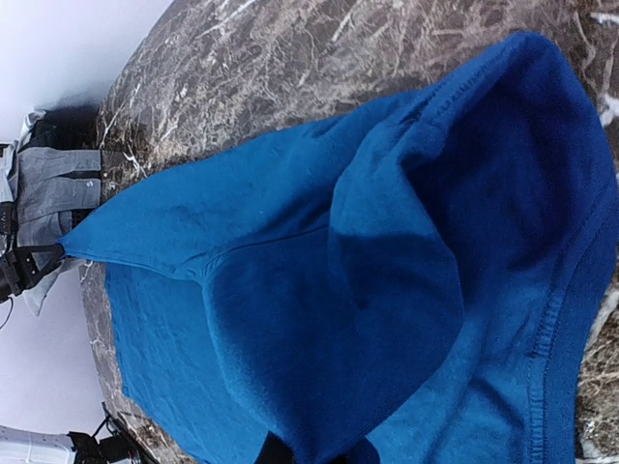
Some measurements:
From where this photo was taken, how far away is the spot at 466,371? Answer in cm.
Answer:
13.5 centimetres
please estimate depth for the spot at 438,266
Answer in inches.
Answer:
4.9 inches
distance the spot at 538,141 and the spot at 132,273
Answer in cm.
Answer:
46.1 centimetres
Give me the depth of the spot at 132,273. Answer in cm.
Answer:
41.7 centimetres
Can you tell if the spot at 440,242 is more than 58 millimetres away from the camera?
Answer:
yes
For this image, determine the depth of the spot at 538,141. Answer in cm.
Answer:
11.3 centimetres
